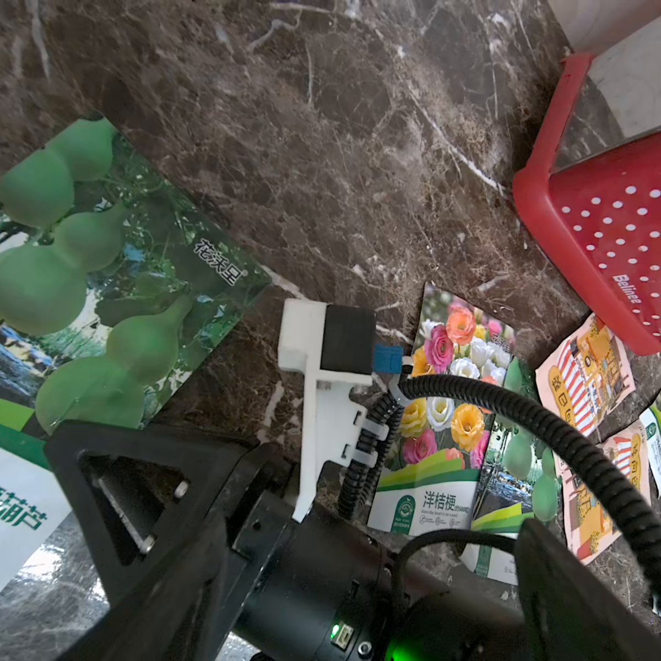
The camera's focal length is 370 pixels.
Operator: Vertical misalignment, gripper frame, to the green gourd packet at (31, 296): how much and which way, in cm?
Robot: 2.5 up
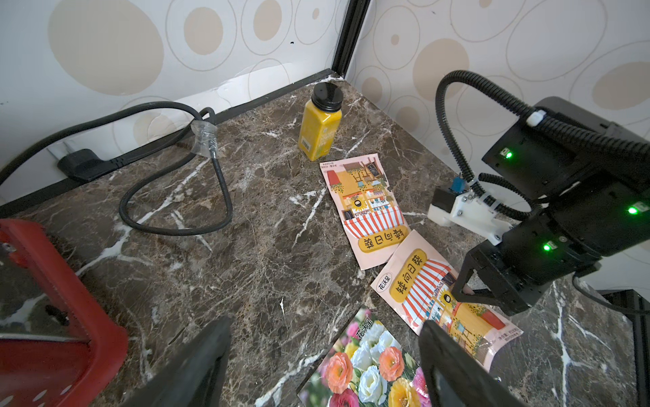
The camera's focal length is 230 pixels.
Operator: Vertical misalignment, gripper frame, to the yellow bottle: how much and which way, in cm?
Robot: 2.7 up
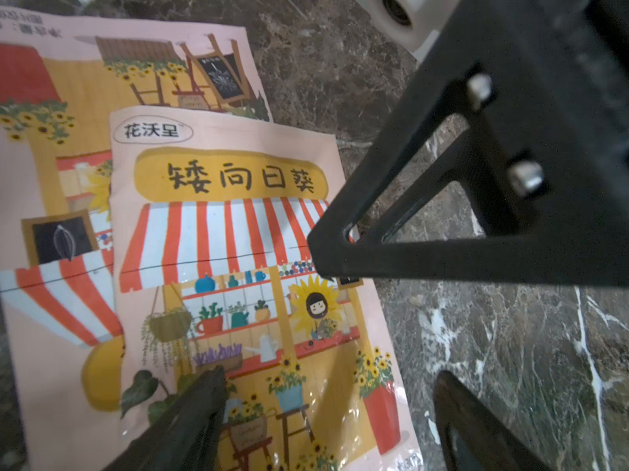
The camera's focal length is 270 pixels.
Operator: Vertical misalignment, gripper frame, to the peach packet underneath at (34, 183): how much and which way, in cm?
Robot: 6.0 up
